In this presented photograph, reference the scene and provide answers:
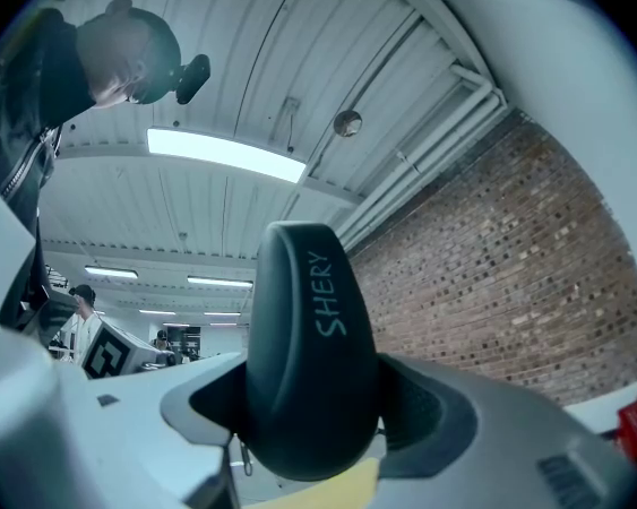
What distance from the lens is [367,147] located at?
1.56 metres

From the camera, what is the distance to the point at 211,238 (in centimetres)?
235.5

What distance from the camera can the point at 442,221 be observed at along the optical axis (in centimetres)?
140.9

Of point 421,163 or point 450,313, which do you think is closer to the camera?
point 450,313

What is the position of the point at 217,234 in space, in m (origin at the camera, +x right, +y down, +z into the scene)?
(-1.492, -0.314, 2.321)

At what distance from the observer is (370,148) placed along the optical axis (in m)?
1.57

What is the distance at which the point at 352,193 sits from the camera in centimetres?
204.8

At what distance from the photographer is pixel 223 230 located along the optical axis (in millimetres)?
2273

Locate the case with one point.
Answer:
[310, 339]

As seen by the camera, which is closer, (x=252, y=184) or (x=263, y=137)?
(x=263, y=137)

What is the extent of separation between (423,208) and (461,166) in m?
0.55

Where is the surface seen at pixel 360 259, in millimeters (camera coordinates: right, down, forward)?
(584, 68, 2345)

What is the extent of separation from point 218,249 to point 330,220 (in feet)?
6.25

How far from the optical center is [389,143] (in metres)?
1.52

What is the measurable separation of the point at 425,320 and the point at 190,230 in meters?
3.10

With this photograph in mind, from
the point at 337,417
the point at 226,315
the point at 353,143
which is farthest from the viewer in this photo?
the point at 226,315

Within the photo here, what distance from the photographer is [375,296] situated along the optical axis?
78.96 inches

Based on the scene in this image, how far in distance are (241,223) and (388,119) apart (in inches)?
82.48
